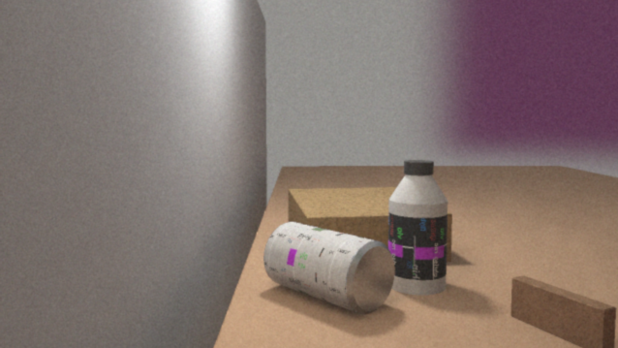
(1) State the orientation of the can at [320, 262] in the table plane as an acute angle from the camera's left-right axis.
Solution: about 47°
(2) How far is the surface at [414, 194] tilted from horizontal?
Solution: about 57°
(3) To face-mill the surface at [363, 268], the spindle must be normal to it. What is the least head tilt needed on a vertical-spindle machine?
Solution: about 90°
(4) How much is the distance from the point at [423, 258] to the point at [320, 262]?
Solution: about 11.2 cm
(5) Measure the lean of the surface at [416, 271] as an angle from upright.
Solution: about 0°
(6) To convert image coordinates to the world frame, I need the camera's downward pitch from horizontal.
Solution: about 7°
